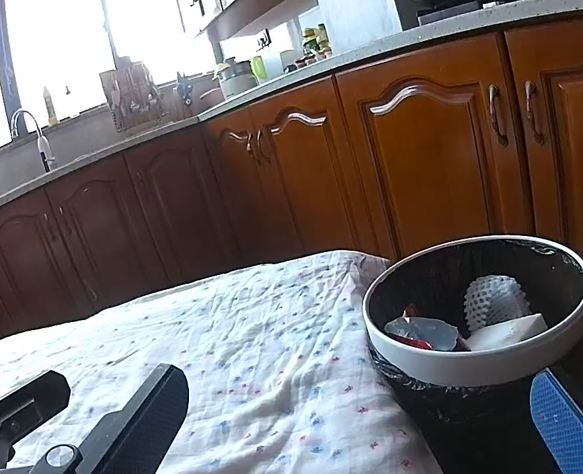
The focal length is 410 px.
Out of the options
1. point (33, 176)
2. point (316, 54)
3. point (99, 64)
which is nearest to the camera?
point (316, 54)

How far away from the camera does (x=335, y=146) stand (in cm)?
103.0

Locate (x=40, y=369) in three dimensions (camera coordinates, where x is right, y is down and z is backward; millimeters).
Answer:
(-358, 176, -479)

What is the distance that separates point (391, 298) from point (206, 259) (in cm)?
143.0

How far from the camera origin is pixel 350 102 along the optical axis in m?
0.924

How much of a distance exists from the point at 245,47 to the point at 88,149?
1.039 meters

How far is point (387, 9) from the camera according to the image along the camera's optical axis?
104.6cm

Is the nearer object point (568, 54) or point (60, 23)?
point (568, 54)

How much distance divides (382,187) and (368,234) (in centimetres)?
16.0

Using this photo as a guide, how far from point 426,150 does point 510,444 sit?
658mm

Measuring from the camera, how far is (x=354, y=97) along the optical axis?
2.980 ft

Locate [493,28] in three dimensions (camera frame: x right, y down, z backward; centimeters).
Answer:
(32.0, -35.3, -56.5)

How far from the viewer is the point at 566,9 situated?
0.430m

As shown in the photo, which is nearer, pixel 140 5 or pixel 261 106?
pixel 261 106

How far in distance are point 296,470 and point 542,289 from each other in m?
0.284

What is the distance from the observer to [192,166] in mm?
1666

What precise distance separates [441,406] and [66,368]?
44.8cm

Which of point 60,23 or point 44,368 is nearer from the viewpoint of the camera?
point 44,368

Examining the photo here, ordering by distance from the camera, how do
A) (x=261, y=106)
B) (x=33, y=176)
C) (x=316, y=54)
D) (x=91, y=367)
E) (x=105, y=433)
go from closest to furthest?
1. (x=105, y=433)
2. (x=91, y=367)
3. (x=261, y=106)
4. (x=316, y=54)
5. (x=33, y=176)

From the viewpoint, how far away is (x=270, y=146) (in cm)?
128.9

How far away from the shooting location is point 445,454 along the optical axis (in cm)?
27.4

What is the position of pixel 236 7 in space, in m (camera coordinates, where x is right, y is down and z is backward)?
(-0.291, -1.059, -1.711)

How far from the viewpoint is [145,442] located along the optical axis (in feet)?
0.282
